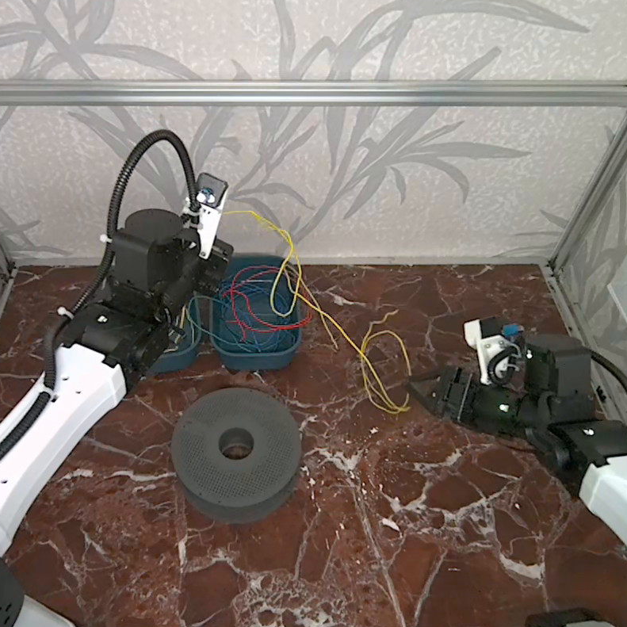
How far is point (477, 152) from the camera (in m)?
1.085
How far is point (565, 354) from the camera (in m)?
0.617
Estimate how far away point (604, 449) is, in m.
0.569
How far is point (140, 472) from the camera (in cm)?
93.9
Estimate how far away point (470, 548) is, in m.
0.864
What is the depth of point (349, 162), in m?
1.102
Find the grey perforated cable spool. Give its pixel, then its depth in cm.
(236, 451), 95.9 cm
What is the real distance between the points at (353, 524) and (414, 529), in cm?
9.0
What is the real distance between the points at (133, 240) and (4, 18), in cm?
58.0
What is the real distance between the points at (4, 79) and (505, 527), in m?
1.067
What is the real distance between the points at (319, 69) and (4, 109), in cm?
54.2
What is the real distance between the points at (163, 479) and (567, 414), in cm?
59.3
